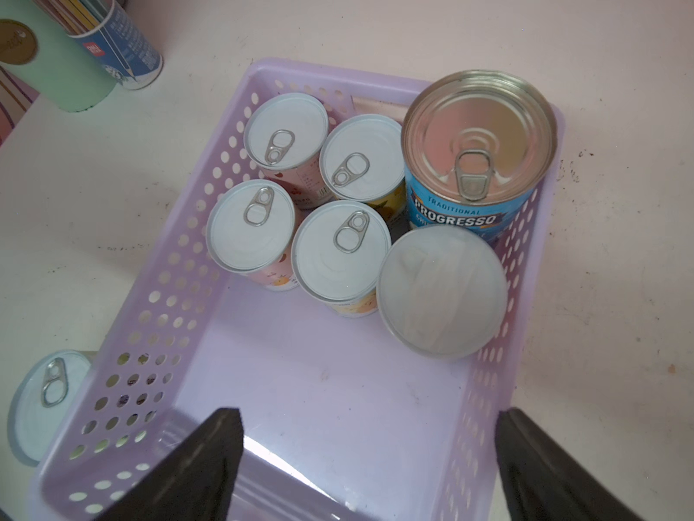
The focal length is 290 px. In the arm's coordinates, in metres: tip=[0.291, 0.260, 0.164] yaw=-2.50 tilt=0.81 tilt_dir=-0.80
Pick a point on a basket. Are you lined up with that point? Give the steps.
Basket: pixel (368, 422)
Going straight down, the gripper lands at: (398, 393)
Error right in the picture ≈ -0.024 m
Error up in the picture ≈ -0.021 m
Picture right, in the arm's axes = (cos(yaw), sin(yaw)) = (cos(-2.50), sin(-2.50)) = (-0.801, -0.598)
Picture up, in the arm's axes = (-sin(yaw), cos(yaw)) = (0.598, -0.801)
Move = error right · picture right + error up · picture up = -0.024 · (-0.801, -0.598) + (-0.021) · (0.598, -0.801) = (0.007, 0.031) m
Goal = tip + move = (0.291, 0.260) + (0.007, 0.031) = (0.298, 0.291) m
Distance to move = √(0.007² + 0.031²) = 0.032 m
Lined up (within 0.02 m)? 0.032 ≥ 0.02, so no
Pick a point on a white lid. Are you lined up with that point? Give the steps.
White lid: pixel (441, 288)
Going straight down, the gripper lands at: (398, 393)
Error right in the picture ≈ 0.031 m
Error up in the picture ≈ 0.059 m
Picture right, in the arm's axes = (cos(yaw), sin(yaw)) = (cos(-2.50), sin(-2.50)) = (-0.801, -0.598)
Picture up, in the arm's axes = (-sin(yaw), cos(yaw)) = (0.598, -0.801)
Move = error right · picture right + error up · picture up = 0.031 · (-0.801, -0.598) + 0.059 · (0.598, -0.801) = (0.010, -0.066) m
Goal = tip + move = (0.291, 0.260) + (0.010, -0.066) = (0.301, 0.194) m
Distance to move = √(0.010² + (-0.066)²) = 0.067 m
Lined up (within 0.02 m)? 0.067 ≥ 0.02, so no
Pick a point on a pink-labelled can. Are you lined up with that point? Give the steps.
Pink-labelled can: pixel (256, 218)
Going straight down, the gripper lands at: (398, 393)
Error right in the picture ≈ -0.111 m
Error up in the picture ≈ 0.124 m
Picture right, in the arm's axes = (cos(yaw), sin(yaw)) = (cos(-2.50), sin(-2.50)) = (-0.801, -0.598)
Picture up, in the arm's axes = (-sin(yaw), cos(yaw)) = (0.598, -0.801)
Move = error right · picture right + error up · picture up = -0.111 · (-0.801, -0.598) + 0.124 · (0.598, -0.801) = (0.163, -0.033) m
Goal = tip + move = (0.291, 0.260) + (0.163, -0.033) = (0.454, 0.227) m
Distance to move = √(0.163² + (-0.033)²) = 0.166 m
Lined up (within 0.02 m)? 0.166 ≥ 0.02, so no
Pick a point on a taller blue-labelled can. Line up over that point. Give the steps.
Taller blue-labelled can: pixel (479, 129)
Going straight down, the gripper lands at: (398, 393)
Error right in the picture ≈ 0.056 m
Error up in the picture ≈ 0.145 m
Picture right, in the arm's axes = (cos(yaw), sin(yaw)) = (cos(-2.50), sin(-2.50)) = (-0.801, -0.598)
Picture up, in the arm's axes = (-sin(yaw), cos(yaw)) = (0.598, -0.801)
Move = error right · picture right + error up · picture up = 0.056 · (-0.801, -0.598) + 0.145 · (0.598, -0.801) = (0.042, -0.150) m
Goal = tip + move = (0.291, 0.260) + (0.042, -0.150) = (0.333, 0.110) m
Distance to move = √(0.042² + (-0.150)²) = 0.156 m
Lined up before moving (within 0.02 m)? 0.156 ≥ 0.02, so no
